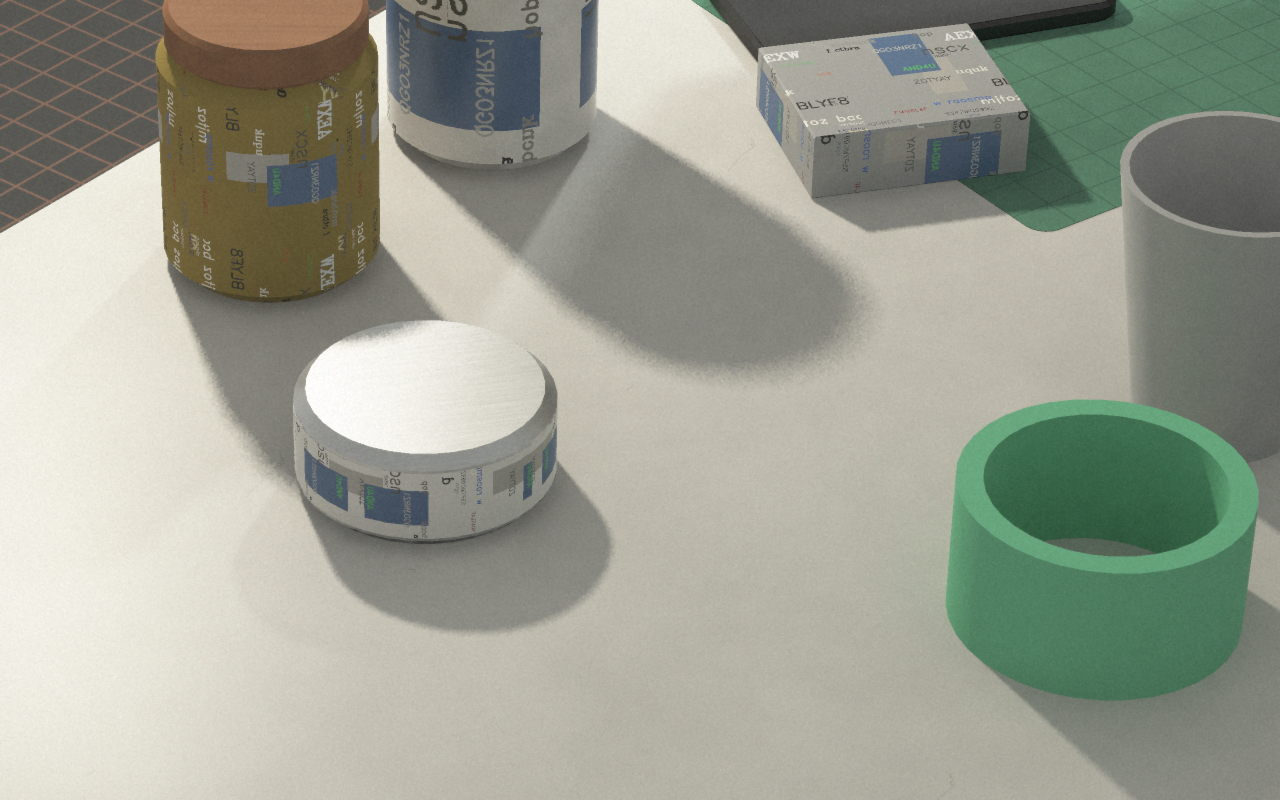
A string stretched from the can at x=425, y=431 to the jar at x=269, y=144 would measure 0.14 m.
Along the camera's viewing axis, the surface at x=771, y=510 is 1.38 m out.
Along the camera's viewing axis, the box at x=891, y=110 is 1.55 m out.
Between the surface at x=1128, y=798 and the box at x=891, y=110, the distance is 0.36 m.
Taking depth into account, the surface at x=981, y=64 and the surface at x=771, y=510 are 0.26 m apart.
